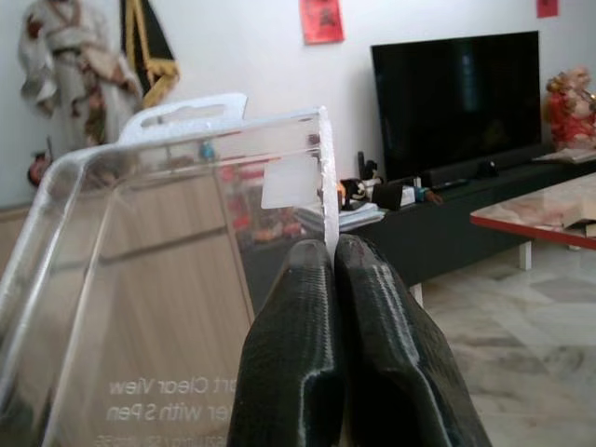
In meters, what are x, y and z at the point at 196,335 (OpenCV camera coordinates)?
(-0.045, 0.049, 0.163)

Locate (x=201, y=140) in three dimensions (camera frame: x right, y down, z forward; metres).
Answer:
(-0.040, -0.033, 0.152)

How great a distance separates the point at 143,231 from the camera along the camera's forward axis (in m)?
0.171

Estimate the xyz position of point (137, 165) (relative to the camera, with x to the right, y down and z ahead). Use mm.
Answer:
(-68, -24, 157)

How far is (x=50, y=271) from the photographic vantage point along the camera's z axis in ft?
0.457

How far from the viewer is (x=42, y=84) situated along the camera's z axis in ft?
3.502

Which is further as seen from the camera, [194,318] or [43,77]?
[43,77]

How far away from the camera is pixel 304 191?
141 millimetres

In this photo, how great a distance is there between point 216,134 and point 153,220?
2.06 inches

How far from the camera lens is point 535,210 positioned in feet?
2.403

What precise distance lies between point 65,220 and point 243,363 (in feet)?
0.393

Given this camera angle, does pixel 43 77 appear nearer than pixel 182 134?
No

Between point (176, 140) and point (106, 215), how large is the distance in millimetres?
46

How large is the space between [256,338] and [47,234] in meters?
0.115

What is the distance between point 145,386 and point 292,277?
0.114 meters

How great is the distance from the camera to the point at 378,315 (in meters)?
0.062

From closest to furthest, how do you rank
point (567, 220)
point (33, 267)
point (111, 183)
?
1. point (33, 267)
2. point (111, 183)
3. point (567, 220)

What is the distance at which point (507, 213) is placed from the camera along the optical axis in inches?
29.70

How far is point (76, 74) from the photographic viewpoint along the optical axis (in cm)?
105.5

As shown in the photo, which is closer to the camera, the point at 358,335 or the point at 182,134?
the point at 358,335

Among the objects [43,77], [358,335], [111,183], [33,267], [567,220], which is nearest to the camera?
[358,335]

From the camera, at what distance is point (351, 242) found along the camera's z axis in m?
0.090

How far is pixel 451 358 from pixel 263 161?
111 mm
